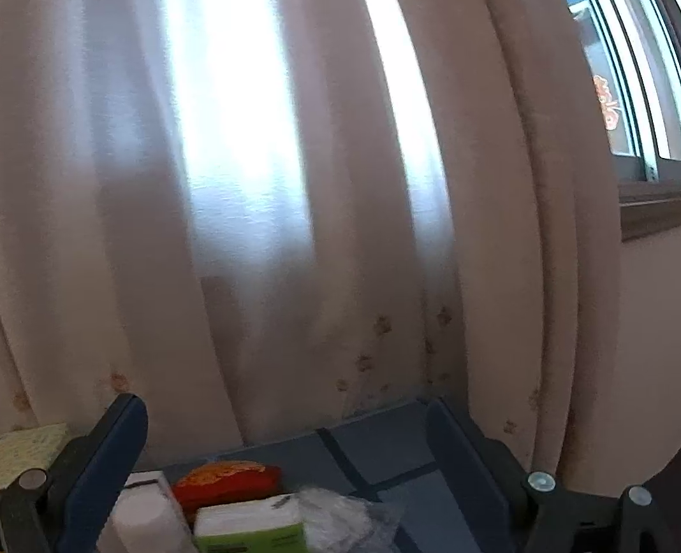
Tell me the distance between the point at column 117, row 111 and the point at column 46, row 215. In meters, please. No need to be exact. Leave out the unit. 0.10
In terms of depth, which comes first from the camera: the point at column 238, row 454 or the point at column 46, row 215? point at column 46, row 215
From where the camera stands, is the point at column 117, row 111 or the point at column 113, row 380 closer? point at column 117, row 111
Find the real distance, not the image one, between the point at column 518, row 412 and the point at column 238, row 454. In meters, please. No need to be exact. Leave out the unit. 0.24
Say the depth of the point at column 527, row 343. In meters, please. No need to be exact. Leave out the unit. 0.26
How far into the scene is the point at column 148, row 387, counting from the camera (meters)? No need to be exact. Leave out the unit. 0.29
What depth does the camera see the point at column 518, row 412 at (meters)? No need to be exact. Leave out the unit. 0.26
